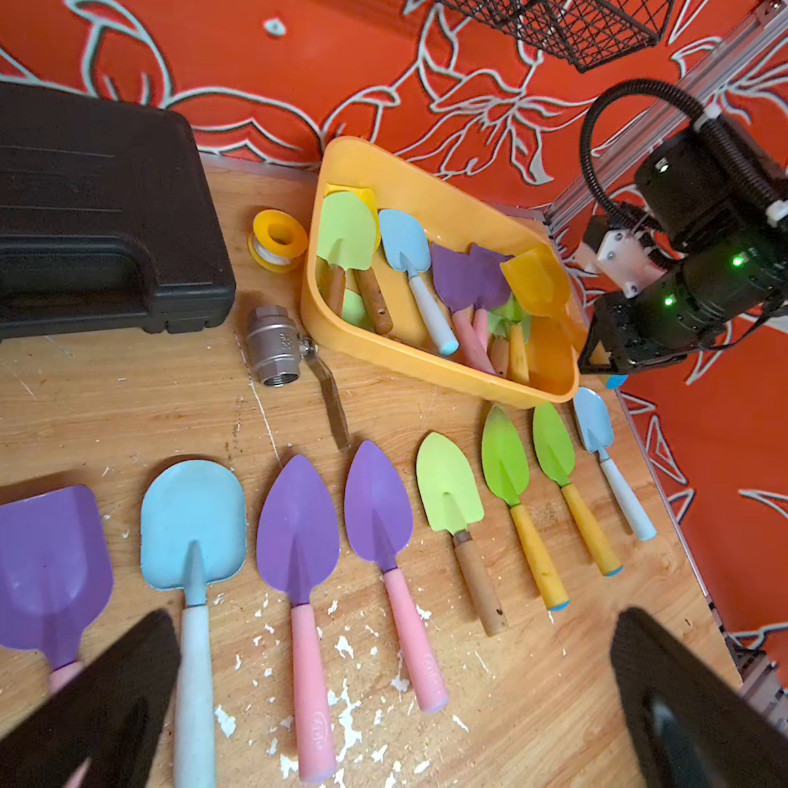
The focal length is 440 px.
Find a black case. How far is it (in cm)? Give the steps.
Pixel: (14, 209)
Edges: (16, 85), (26, 335)
Size in the image = sqrt((26 - 16)**2 + (335 - 85)**2) = 250 px
Real size ~ 18.8 cm
Distance from the camera = focal length * real size / size in the image = 440 * 18.8 / 250 = 33.1 cm
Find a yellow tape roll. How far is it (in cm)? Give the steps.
Pixel: (276, 244)
Edges: (264, 267), (289, 214)
Size in the image = sqrt((289 - 264)**2 + (267 - 214)**2) = 59 px
Real size ~ 6.2 cm
Distance from the camera = focal length * real size / size in the image = 440 * 6.2 / 59 = 46.2 cm
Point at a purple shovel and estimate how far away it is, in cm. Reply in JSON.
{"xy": [299, 532], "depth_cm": 37.8}
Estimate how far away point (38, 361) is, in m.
0.34
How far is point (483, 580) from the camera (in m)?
0.42
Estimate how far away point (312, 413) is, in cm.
43.3
